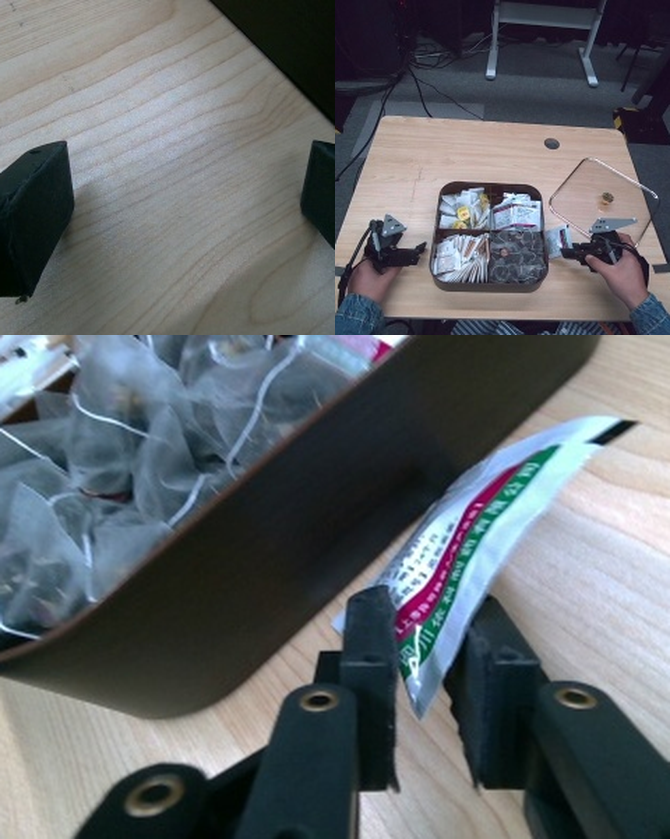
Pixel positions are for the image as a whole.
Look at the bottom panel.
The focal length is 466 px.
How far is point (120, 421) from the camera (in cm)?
14.3
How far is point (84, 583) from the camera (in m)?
0.12
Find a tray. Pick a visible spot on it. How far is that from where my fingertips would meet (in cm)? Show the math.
Where the fingertips would meet: at (416, 618), depth ~ 11.2 cm
Tray: at (280, 560), depth ~ 13.0 cm
Ahead = object depth - fingertip depth = 13.0 - 11.2 = 1.8 cm
Right of the fingertips ~ -3.6 cm
Down from the fingertips ~ -1.5 cm
Straight-line distance = sqrt(ahead**2 + right**2 + down**2) = sqrt(1.8**2 + (-3.6)**2 + (-1.5)**2) = 4.3 cm
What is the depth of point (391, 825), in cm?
12.4
